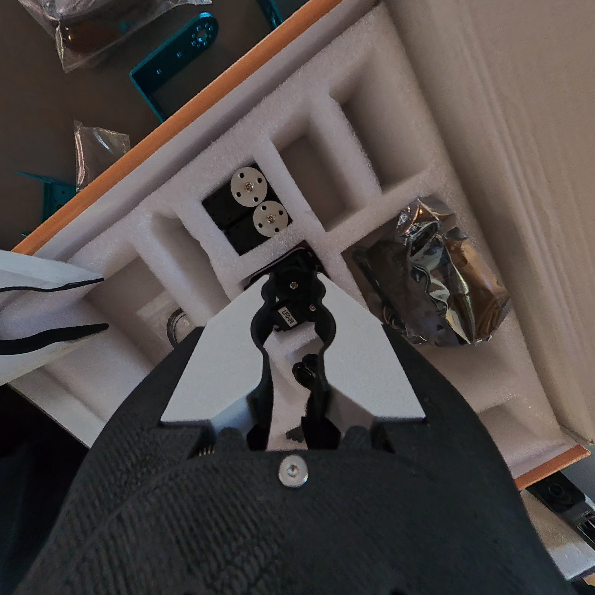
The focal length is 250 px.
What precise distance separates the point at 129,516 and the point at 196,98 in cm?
14.5

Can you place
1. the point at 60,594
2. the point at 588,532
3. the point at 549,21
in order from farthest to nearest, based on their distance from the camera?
the point at 588,532 > the point at 549,21 > the point at 60,594

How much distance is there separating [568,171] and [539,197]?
14 millimetres

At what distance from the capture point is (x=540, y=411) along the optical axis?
18.4cm

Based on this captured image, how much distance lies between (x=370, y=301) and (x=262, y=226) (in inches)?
4.30

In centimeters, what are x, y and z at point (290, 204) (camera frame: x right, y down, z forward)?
(-0.4, -5.2, 13.9)

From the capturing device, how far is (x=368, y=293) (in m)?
0.20

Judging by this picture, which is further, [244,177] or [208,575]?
[244,177]

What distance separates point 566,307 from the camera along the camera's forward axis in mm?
148

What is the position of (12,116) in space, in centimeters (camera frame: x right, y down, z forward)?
(-20.1, -12.7, 17.6)

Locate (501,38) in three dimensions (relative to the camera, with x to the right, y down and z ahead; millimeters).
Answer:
(86, -110, 106)

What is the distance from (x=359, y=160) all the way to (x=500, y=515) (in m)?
0.14

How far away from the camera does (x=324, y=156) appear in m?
0.15

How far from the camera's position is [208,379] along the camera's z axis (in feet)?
0.24

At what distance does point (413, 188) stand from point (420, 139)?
2.3 centimetres

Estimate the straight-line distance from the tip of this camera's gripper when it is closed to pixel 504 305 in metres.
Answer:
0.12

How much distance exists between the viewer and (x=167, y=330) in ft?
0.72

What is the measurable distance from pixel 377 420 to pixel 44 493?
351mm

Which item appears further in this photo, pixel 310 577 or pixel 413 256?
pixel 413 256

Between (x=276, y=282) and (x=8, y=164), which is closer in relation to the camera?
(x=276, y=282)

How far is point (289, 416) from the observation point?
18.5 centimetres

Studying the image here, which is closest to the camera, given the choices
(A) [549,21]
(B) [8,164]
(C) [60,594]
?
(C) [60,594]

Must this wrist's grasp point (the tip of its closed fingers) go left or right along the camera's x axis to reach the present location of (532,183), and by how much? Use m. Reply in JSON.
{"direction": "right", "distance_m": 0.120}

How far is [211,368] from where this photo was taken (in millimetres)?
78

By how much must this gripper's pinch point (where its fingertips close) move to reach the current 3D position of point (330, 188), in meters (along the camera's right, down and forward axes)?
(0.027, -0.069, 0.035)

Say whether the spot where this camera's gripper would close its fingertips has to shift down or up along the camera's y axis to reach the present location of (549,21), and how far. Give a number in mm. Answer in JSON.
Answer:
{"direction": "up", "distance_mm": 99}

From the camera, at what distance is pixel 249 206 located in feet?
0.46
